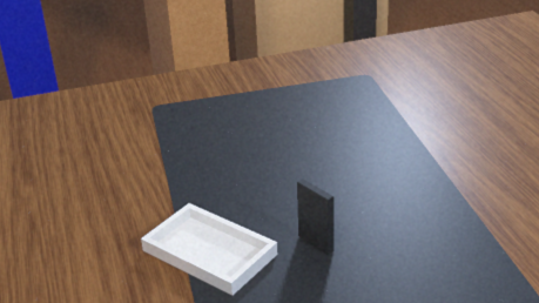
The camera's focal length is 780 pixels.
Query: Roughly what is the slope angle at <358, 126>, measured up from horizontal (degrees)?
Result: 0
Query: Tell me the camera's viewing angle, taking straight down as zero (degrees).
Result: 57
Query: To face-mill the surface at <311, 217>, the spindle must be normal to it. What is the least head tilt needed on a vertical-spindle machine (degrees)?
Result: 90
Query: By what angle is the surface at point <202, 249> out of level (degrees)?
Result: 0
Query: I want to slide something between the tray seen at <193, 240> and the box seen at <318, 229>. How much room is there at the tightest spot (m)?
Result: 0.038
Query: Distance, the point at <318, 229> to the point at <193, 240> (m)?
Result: 0.149
